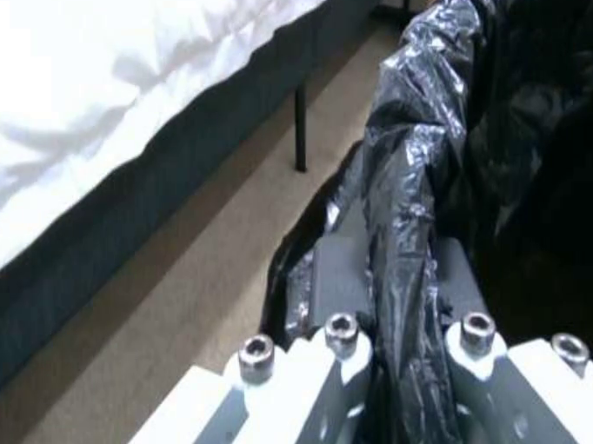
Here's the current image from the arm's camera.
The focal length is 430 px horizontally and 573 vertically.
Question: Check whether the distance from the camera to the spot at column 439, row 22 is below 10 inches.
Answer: Yes.

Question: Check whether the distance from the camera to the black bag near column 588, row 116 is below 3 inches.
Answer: No.

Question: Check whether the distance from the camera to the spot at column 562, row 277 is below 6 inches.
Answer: No.

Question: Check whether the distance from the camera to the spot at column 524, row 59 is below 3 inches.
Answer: No.

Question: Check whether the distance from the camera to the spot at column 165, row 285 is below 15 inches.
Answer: No.

